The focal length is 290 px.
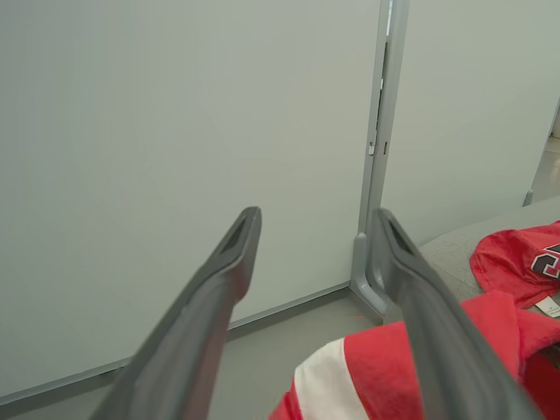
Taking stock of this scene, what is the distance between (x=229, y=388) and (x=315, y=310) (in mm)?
347

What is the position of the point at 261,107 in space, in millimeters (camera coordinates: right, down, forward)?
(-35, -205, 582)

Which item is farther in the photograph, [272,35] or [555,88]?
[555,88]

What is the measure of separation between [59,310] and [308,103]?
66.5 cm

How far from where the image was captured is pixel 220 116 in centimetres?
55.9

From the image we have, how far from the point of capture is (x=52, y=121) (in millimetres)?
465

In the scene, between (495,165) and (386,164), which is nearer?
(386,164)

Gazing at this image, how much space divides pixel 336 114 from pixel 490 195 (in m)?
0.82

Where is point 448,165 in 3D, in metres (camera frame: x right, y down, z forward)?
(0.550, -0.148, 0.877)

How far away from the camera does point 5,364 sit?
57.6 centimetres

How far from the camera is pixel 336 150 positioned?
0.70m

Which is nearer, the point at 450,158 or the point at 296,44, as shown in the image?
the point at 296,44

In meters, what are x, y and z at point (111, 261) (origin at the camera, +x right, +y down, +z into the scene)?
(-0.337, 0.104, 0.594)

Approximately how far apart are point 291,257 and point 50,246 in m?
0.51

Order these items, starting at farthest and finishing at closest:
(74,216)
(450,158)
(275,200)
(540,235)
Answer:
1. (450,158)
2. (275,200)
3. (74,216)
4. (540,235)

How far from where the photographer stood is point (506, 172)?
1.03 meters

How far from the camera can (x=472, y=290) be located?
1.475 feet

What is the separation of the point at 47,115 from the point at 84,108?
0.172 feet

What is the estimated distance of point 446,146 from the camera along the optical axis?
2.771ft

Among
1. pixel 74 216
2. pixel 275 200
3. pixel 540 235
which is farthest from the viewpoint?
pixel 275 200

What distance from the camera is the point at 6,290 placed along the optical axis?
0.54m

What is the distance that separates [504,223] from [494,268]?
247mm

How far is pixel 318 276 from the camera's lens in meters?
0.83
